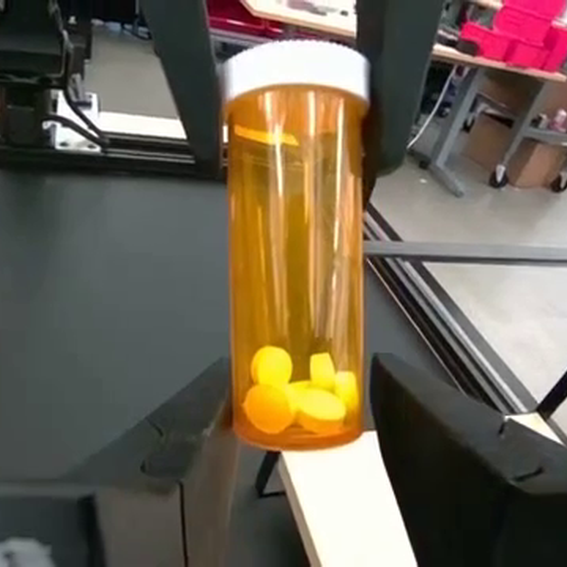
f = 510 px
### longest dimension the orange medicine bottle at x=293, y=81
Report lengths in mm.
about 60 mm

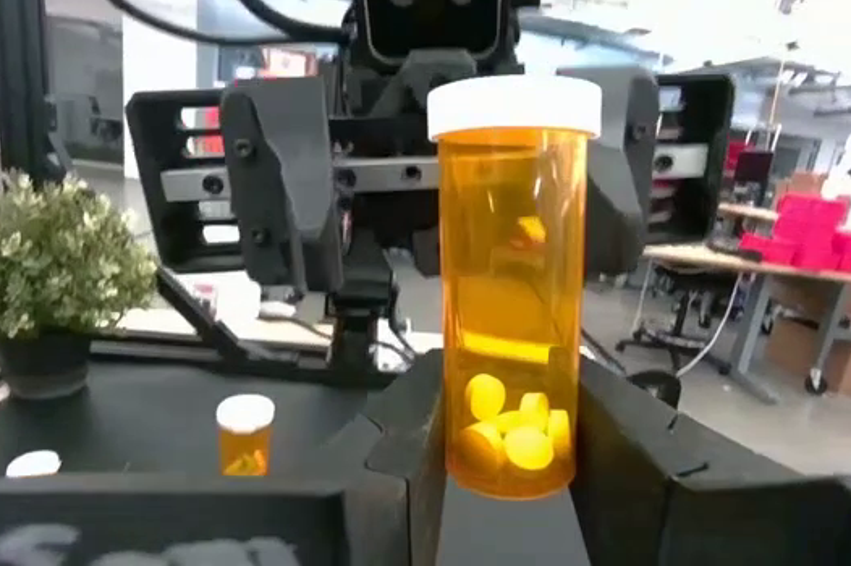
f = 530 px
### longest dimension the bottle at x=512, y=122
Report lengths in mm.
about 64 mm

